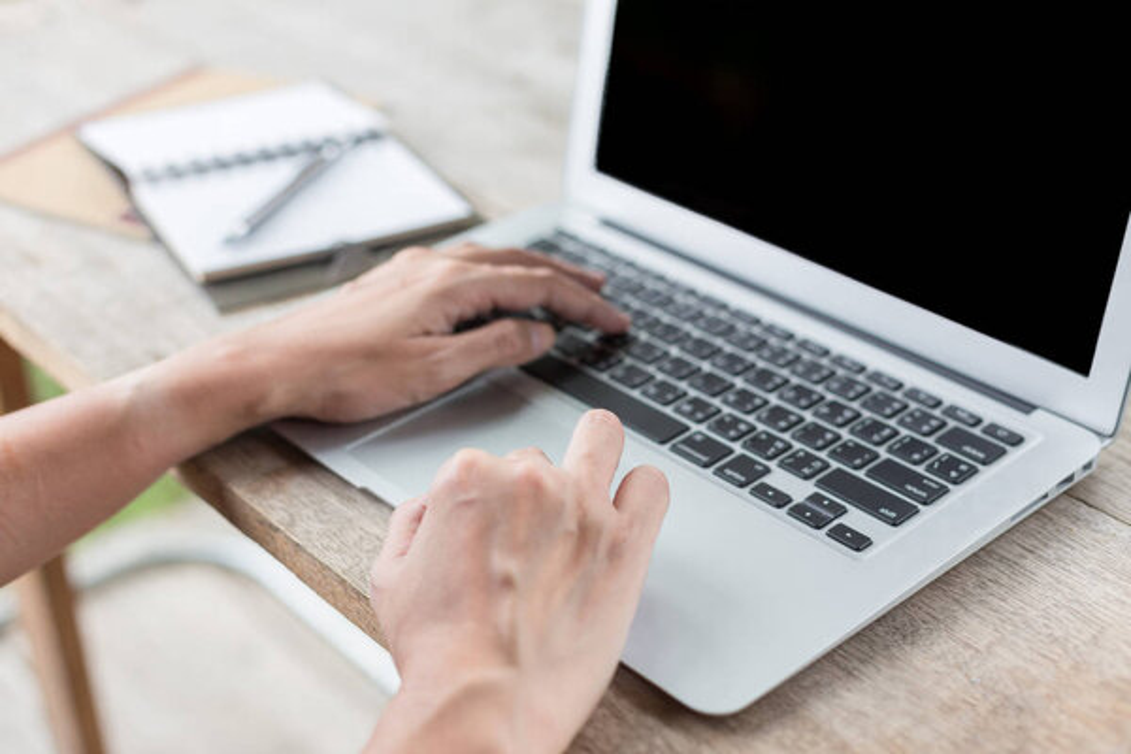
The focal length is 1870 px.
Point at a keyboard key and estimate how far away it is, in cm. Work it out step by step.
Pixel: (606, 398)
Opposite edges: (530, 362), (679, 434)
Span in the image = √((679 - 530)² + (434 - 362)²) = 165 px
Physical span ≈ 7.6 cm
Distance = focal length × physical span / span in the image = 1870 × 7.6 / 165 = 86.1 cm
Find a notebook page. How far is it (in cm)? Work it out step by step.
Pixel: (310, 217)
Opposite edges: (155, 225), (453, 191)
Span in the image = √((453 - 155)² + (225 - 191)²) = 300 px
Physical span ≈ 16.2 cm
Distance = focal length × physical span / span in the image = 1870 × 16.2 / 300 = 101.0 cm
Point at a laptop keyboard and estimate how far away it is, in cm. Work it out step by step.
Pixel: (766, 406)
Opposite edges: (532, 244), (958, 485)
Span in the image = √((958 - 532)² + (485 - 244)²) = 489 px
Physical span ≈ 22.2 cm
Distance = focal length × physical span / span in the image = 1870 × 22.2 / 489 = 84.9 cm
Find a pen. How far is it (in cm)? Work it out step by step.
Pixel: (289, 191)
Opposite edges: (225, 242), (357, 140)
Span in the image = √((357 - 225)² + (242 - 140)²) = 167 px
Physical span ≈ 9.1 cm
Distance = focal length × physical span / span in the image = 1870 × 9.1 / 167 = 101.9 cm
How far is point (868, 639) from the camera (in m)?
0.745
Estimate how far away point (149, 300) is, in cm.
95.4
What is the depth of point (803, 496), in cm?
79.3
